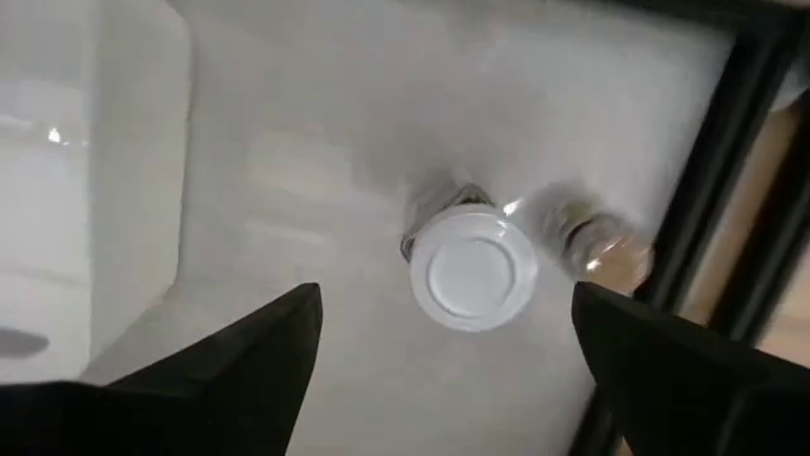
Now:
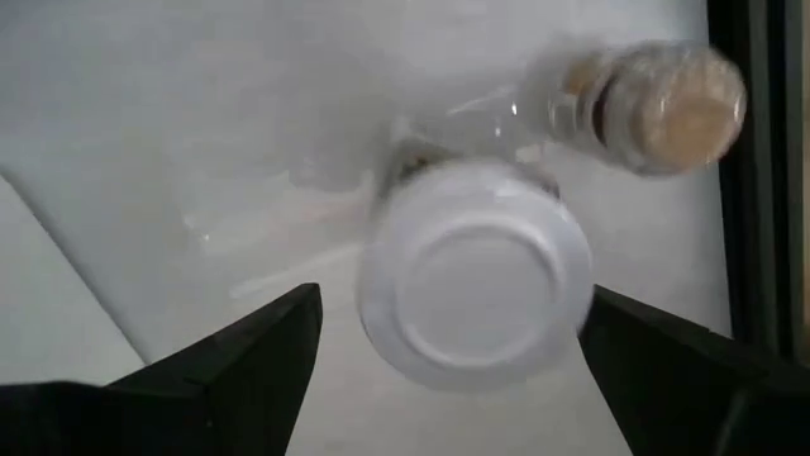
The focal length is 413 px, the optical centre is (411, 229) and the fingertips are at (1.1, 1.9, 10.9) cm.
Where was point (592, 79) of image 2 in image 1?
[580, 215]
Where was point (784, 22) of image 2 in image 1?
[696, 248]
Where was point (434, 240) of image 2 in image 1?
[469, 237]
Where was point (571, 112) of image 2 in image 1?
[558, 225]
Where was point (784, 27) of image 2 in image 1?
[695, 251]
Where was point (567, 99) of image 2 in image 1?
[560, 217]
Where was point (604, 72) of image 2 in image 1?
[588, 216]
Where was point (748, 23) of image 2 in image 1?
[678, 237]
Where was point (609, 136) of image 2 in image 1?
[571, 250]
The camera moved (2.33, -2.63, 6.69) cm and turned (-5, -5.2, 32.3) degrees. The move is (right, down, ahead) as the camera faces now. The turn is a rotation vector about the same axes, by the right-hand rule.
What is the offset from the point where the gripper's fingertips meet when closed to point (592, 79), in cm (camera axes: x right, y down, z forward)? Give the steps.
Match in image 1: (580, 215)
Lens distortion: small
Without the rotation = (580, 215) rotated by (5, 5.2, -32.3) degrees = (580, 75)
Parallax in x = 580 - 592 = -12 px
Pixels from centre = 580 - 411 = 169 px
Depth = (focal length × move right - pixels from centre × move ahead) / parallax = (413 × 2.33 - 169 × 6.69) / (-12) = (962.29 - 1130.61) / (-12) = -168.32 / (-12) = 14.0 cm
Right of the camera = (x - centre x) × depth / focal length = (592 - 411) × 14.0 / 413 = 6.1 cm
Down from the camera = (y - centre y) × depth / focal length = (79 - 229) × 14.0 / 413 = -5.1 cm
Offset = (right, down, depth) - fingertips = (6.1, -5.1, 14.0) - (1.1, 1.9, 10.9) = (5.0, -7.0, 3.1) cm
Between the fingers? no
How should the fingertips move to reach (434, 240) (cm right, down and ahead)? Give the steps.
Match in image 1: (469, 237)
Lens distortion: small
Without the rotation = (469, 237) rotated by (5, 5.2, -32.3) degrees = (491, 159)
Parallax in y = 159 - 240 = -81 px
Pixels from centre = 159 - 229 = -70 px
Depth = (focal length × move down - pixels from centre × move ahead) / parallax = (413 × (-2.63) - (-70) × 6.69) / (-81) = (-1086.19 - (-468.3)) / (-81) = -617.89 / (-81) = 7.6 cm
Right of the camera = (x - centre x) × depth / focal length = (434 - 411) × 7.6 / 413 = 0.4 cm
Down from the camera = (y - centre y) × depth / focal length = (240 - 229) × 7.6 / 413 = 0.2 cm
Offset = (right, down, depth) - fingertips = (0.4, 0.2, 7.6) - (1.1, 1.9, 10.9) = (-0.7, -1.7, -3.3) cm
Between the fingers? no
